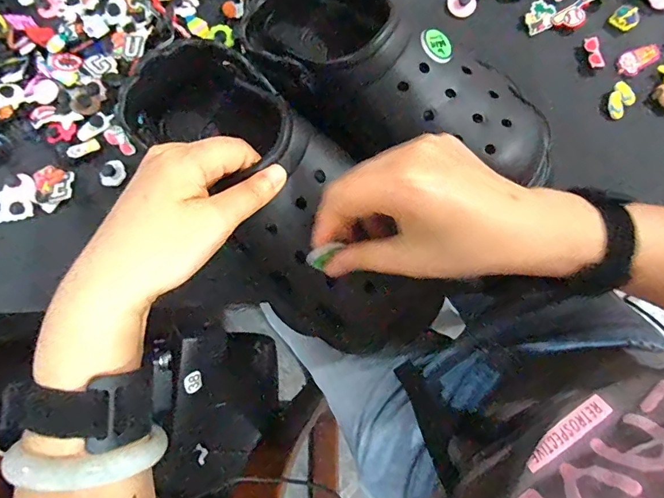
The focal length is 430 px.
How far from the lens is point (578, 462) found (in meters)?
0.29

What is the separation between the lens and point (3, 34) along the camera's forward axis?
0.43 m

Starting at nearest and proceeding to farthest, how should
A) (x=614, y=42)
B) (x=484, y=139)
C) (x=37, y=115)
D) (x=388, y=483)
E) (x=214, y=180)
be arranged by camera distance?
(x=214, y=180), (x=484, y=139), (x=614, y=42), (x=37, y=115), (x=388, y=483)

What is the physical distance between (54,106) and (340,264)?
0.33 meters

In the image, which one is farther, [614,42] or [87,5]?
[87,5]

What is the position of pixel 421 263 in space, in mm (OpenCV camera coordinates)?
(51, 8, 230)

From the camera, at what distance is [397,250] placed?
0.24 m

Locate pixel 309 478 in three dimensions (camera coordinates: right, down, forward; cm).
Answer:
(-4.9, 56.7, 107.0)

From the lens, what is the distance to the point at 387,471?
0.48 m

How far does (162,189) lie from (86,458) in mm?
132

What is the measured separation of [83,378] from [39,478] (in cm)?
4.5

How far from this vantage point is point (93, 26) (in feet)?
1.40

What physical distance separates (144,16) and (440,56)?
0.30 m

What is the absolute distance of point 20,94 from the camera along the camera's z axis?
0.42m

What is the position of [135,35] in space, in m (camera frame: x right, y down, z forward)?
(-0.180, -0.200, 0.418)

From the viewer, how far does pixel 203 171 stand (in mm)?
243

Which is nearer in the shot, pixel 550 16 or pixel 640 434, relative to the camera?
pixel 640 434

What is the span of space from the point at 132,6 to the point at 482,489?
53.9 centimetres

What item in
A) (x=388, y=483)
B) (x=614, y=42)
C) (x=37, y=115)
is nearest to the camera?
(x=614, y=42)

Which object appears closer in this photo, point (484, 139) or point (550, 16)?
point (484, 139)

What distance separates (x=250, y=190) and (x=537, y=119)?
214 millimetres

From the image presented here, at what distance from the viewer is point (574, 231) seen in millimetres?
216

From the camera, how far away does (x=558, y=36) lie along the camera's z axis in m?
0.37
